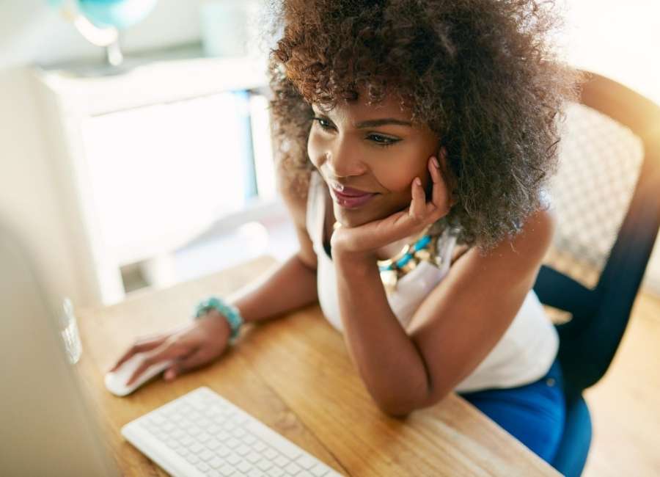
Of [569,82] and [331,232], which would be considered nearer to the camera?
[569,82]

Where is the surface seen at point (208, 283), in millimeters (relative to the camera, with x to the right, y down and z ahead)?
(-244, 91, 1225)

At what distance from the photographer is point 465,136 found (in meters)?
0.77

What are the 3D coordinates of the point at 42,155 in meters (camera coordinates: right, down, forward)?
(-1.04, -0.30, 2.20)

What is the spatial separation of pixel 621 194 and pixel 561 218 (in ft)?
0.57

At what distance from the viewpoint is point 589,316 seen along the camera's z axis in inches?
43.1

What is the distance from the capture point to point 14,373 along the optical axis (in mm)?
411

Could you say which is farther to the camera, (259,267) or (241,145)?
(241,145)

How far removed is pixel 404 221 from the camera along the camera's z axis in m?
0.84

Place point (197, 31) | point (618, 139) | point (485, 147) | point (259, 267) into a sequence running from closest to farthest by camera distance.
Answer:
point (485, 147) < point (618, 139) < point (259, 267) < point (197, 31)

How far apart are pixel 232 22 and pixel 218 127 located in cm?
37

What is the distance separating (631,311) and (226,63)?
1568 millimetres

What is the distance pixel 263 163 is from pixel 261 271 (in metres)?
1.20

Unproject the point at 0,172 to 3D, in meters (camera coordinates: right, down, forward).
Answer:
(-1.17, -0.23, 2.16)

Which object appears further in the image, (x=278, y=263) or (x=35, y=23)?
(x=35, y=23)

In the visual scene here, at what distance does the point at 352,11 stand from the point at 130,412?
2.10ft

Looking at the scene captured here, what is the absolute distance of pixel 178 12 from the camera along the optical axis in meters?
2.31

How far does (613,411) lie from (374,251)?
1.42 m

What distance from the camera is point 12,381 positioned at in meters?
0.41

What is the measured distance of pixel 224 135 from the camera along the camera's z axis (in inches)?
88.8

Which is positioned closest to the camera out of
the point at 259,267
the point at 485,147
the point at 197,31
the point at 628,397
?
the point at 485,147

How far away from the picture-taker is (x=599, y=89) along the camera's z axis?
3.15 feet

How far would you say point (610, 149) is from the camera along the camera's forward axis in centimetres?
107
